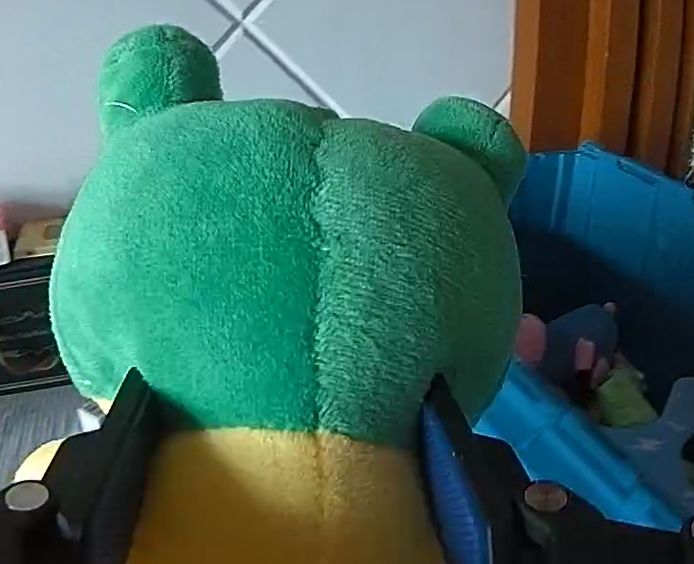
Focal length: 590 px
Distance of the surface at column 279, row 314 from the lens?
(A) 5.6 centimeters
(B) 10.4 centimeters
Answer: B
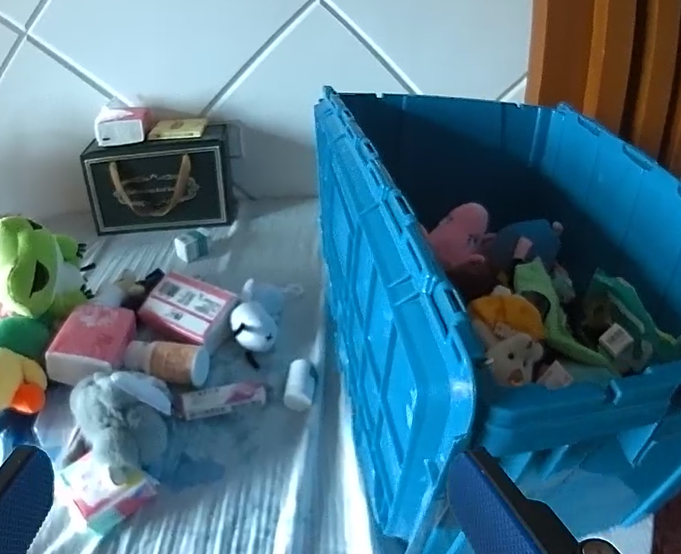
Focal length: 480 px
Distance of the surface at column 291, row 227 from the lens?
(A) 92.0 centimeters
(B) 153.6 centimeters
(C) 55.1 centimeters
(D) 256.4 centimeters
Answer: A
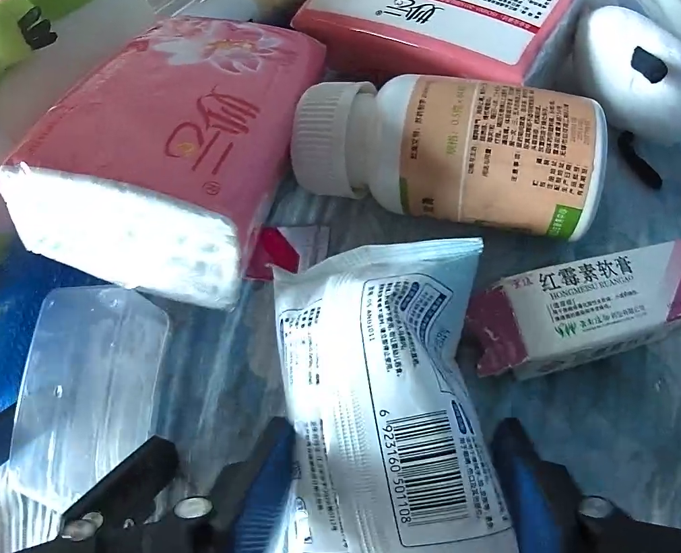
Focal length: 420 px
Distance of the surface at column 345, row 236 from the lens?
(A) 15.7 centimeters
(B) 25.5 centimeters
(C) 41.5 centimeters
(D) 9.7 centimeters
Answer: A
